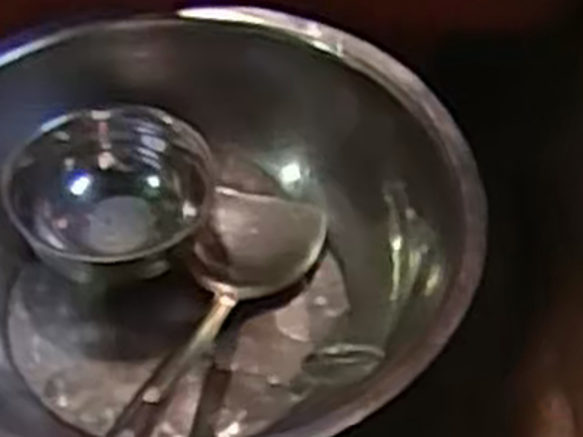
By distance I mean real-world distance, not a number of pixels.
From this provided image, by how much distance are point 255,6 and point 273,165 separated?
0.371 ft

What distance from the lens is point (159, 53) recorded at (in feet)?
2.748

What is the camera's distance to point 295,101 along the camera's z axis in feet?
2.810

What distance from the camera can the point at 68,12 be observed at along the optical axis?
0.825 metres

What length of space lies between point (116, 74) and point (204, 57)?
73 mm

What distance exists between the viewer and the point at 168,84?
86.5 centimetres

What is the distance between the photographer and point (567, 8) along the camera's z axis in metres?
0.832

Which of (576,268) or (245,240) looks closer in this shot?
(245,240)

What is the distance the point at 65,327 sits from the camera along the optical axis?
2.493ft

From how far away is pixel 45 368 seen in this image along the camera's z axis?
73.3 centimetres

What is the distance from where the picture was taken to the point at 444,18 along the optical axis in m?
0.854

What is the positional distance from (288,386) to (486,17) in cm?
32.2

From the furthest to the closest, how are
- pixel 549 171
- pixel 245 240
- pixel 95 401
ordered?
1. pixel 549 171
2. pixel 245 240
3. pixel 95 401

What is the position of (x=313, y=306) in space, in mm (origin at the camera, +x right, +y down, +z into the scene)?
(15, 60, 772)

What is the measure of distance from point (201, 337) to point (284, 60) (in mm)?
224

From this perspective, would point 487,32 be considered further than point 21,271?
Yes

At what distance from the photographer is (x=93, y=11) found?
828 millimetres

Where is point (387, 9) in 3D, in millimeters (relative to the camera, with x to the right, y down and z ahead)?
(71, -153, 845)

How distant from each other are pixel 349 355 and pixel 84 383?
0.172 metres

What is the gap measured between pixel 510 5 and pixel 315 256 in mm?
236

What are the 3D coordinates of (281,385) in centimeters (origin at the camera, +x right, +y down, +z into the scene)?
(-0.7, 10.8, 72.7)

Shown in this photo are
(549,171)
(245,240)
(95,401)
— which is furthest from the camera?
(549,171)

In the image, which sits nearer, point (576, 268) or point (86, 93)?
point (86, 93)
